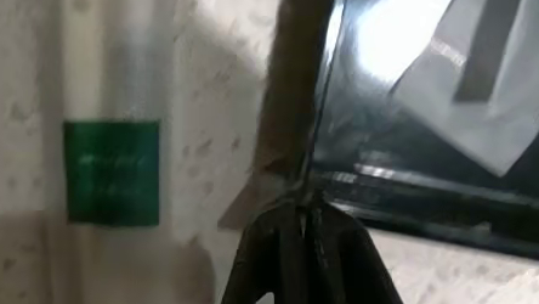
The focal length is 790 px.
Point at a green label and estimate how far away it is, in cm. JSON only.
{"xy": [109, 147], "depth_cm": 21.2}
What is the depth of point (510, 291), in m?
0.23
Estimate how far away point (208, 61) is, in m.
0.22
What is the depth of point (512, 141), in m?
0.21
